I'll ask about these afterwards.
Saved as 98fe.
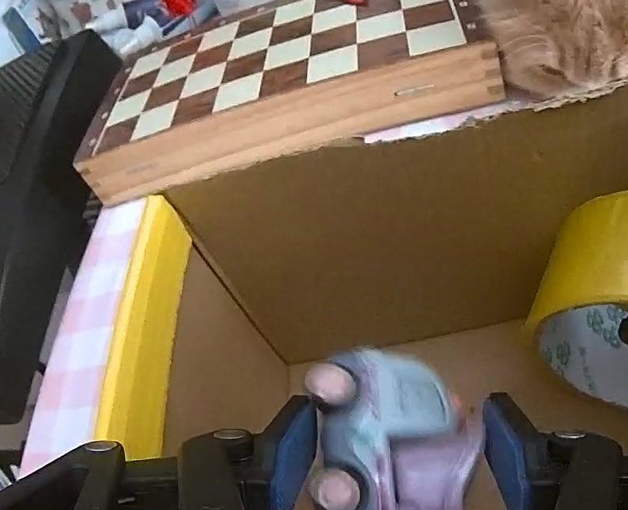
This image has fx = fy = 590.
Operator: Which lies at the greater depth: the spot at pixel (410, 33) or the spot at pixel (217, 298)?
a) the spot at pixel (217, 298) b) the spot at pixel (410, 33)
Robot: b
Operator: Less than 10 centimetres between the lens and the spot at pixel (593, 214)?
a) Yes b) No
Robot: b
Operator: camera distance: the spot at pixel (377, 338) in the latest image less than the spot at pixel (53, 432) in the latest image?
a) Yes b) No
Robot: a
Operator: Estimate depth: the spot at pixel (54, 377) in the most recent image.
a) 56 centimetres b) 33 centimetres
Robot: b
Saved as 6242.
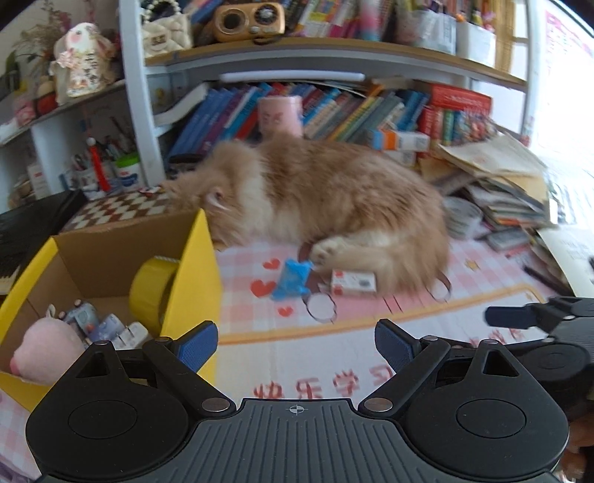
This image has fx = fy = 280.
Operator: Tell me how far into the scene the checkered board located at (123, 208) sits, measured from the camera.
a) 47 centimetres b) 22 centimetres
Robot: a
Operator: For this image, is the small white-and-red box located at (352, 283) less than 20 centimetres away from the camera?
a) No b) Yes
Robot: a
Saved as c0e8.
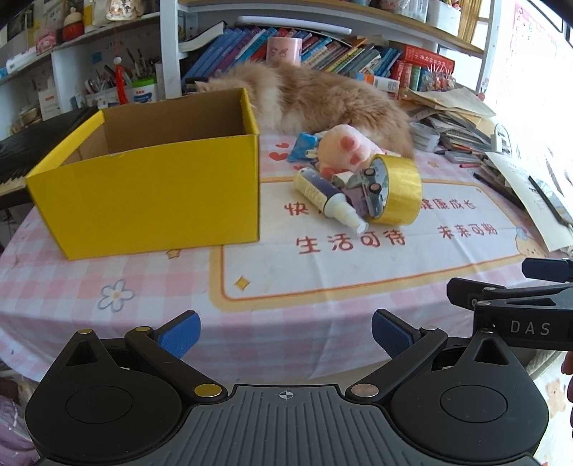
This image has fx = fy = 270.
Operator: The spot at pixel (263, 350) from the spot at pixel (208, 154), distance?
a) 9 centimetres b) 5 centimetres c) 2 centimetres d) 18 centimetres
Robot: d
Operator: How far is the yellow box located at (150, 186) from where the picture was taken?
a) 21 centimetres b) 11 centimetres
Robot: a
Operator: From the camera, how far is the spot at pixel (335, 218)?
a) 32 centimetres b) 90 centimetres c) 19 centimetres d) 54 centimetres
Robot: a
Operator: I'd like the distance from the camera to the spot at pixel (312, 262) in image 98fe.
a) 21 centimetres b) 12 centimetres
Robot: a
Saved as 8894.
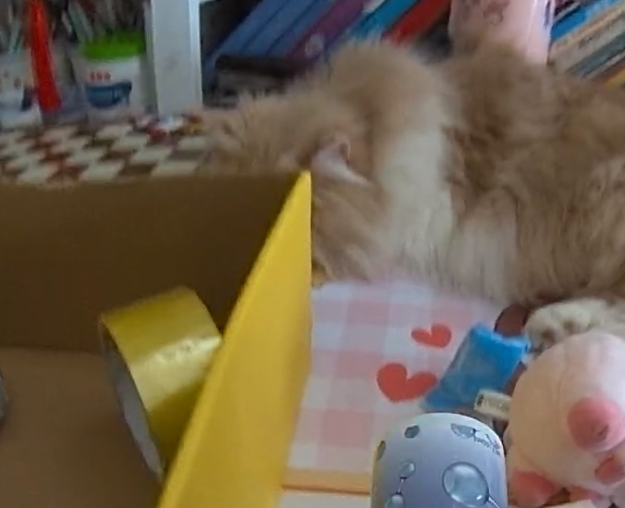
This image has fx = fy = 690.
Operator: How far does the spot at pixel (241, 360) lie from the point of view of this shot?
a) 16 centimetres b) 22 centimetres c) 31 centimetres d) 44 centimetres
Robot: b
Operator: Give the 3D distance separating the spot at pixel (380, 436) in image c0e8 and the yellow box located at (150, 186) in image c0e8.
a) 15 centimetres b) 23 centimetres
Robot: b
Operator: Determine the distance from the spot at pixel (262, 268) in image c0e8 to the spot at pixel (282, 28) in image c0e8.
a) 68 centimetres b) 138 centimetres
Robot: a
